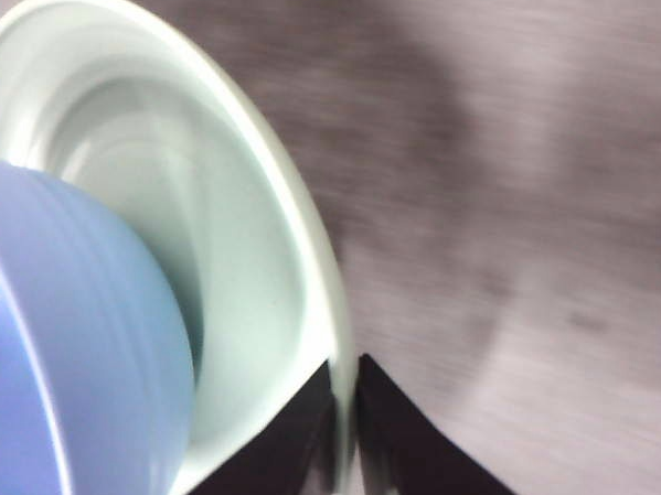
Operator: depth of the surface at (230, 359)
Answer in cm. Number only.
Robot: 15.4
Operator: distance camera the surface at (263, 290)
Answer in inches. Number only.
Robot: 5.6
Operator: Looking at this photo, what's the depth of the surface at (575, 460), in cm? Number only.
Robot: 13.6
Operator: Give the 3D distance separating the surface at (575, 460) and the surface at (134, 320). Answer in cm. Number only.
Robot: 12.7
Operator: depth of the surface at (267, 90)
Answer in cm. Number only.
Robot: 16.3
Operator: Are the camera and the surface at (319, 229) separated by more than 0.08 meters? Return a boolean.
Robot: True
